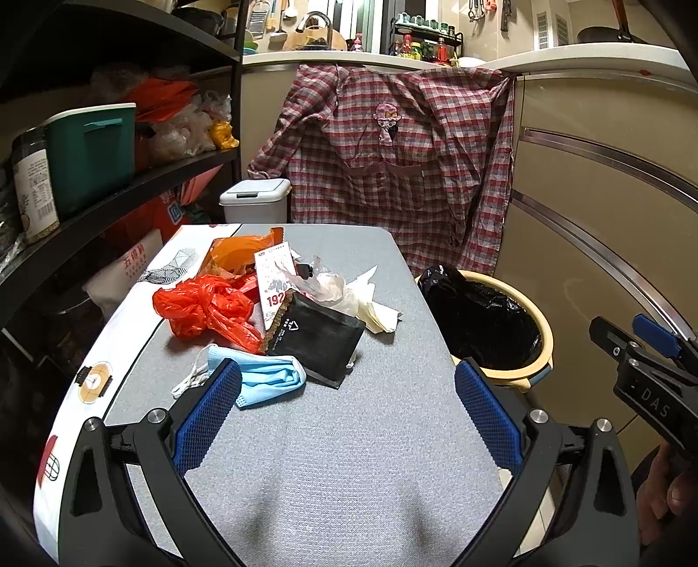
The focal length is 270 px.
Find out if the small white lidded bin is farther than 300 millimeters from the camera
Answer: yep
is there a black shelf here
Answer: yep
What's the distance to the orange bag @ (238, 255) from the camera position? (in mm) Number only.
Answer: 345
Is point (255, 313) nearer the camera than point (341, 488), or is it the reverse?
Answer: point (341, 488)
How far off is point (375, 200) from whoever took this picture? (in mm) Number only.
Answer: 931
Calculate the distance from point (175, 340) to the blue face mask @ (266, 380). (in mm) Number only.
Answer: 146
